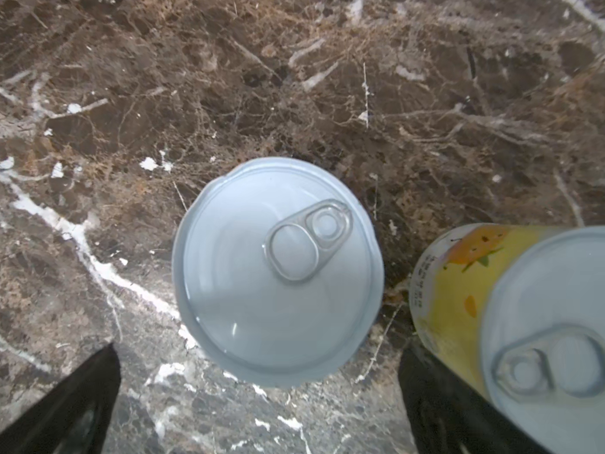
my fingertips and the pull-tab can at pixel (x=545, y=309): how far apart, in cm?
Measured at the fingertips, my distance to the pull-tab can at pixel (x=545, y=309) is 9.2 cm.

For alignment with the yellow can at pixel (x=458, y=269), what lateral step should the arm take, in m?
With respect to the gripper tips, the lateral displacement of the yellow can at pixel (x=458, y=269) is 0.082 m to the right.

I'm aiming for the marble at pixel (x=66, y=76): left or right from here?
In this image, the marble at pixel (x=66, y=76) sits on the gripper's left.

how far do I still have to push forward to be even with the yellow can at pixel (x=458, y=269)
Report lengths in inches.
The gripper's remaining advance to be level with the yellow can at pixel (x=458, y=269) is 1.2 in.

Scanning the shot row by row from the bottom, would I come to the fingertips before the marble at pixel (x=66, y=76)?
Yes.

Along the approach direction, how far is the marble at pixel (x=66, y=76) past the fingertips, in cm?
The along-axis distance from the fingertips to the marble at pixel (x=66, y=76) works out to 14.3 cm.

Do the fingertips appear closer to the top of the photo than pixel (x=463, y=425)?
Yes.

